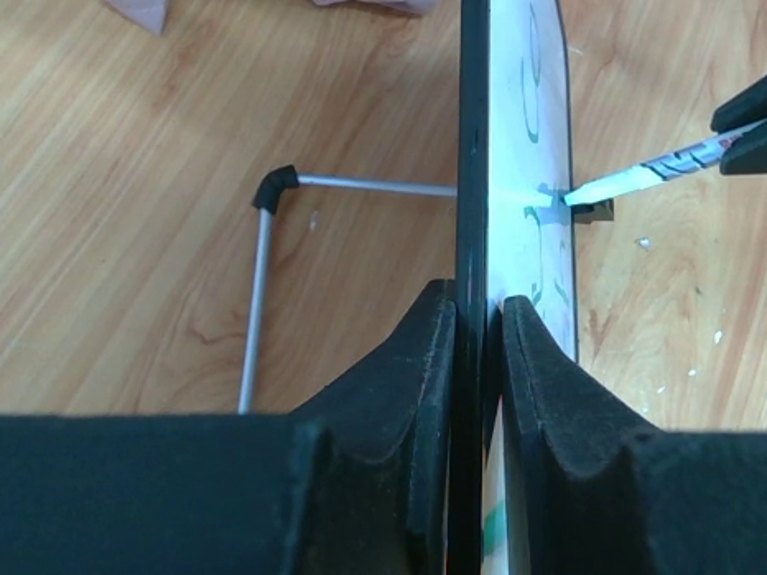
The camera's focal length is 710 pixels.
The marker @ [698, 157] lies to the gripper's right.
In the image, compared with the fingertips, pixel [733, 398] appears lower.
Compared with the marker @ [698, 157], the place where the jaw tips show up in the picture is lower.
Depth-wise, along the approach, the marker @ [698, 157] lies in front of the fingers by 9.9 cm.
